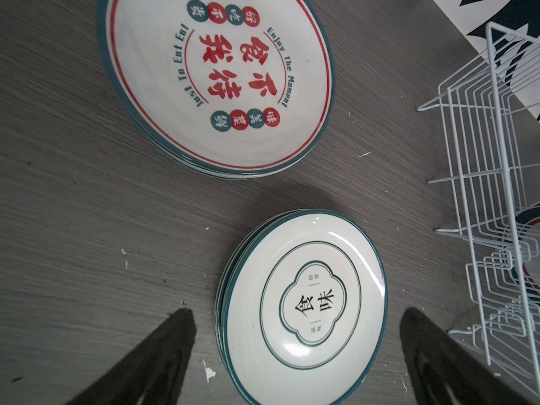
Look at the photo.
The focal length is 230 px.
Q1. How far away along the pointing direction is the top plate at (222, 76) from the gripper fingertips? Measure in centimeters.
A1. 16.6 centimeters

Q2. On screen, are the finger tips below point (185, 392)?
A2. No

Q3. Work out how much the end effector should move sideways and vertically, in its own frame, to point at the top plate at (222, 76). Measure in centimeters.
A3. Left: 6.4 centimeters and up: 8.5 centimeters

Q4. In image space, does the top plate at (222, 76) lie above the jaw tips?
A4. Yes

